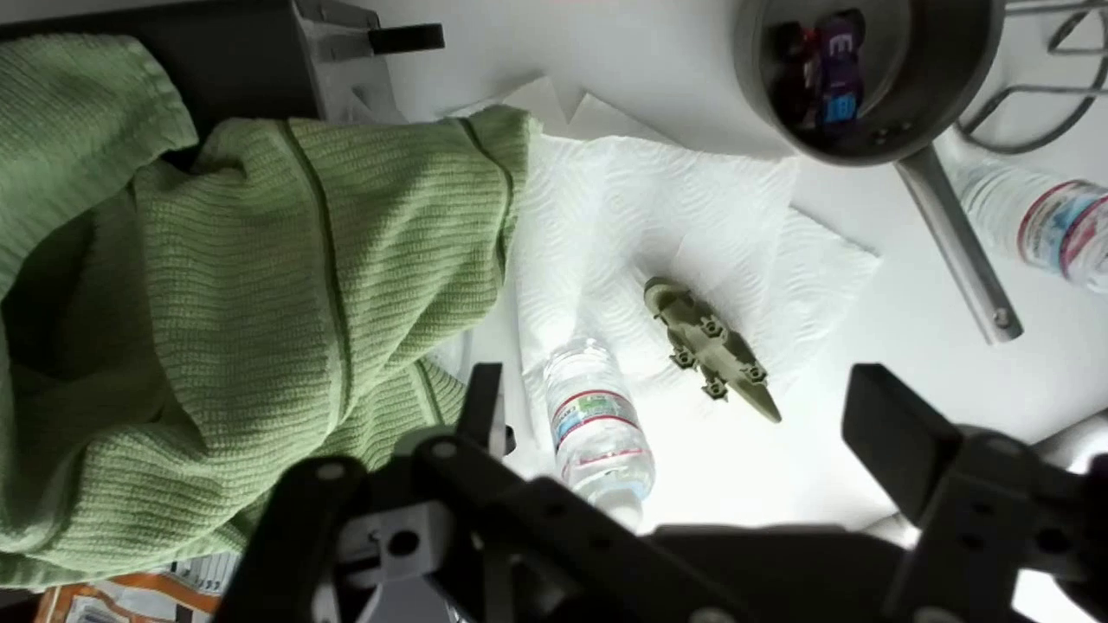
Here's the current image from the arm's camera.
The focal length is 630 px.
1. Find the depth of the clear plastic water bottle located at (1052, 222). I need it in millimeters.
397 mm.
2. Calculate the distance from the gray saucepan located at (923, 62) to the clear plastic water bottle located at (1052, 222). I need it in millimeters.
141 mm.
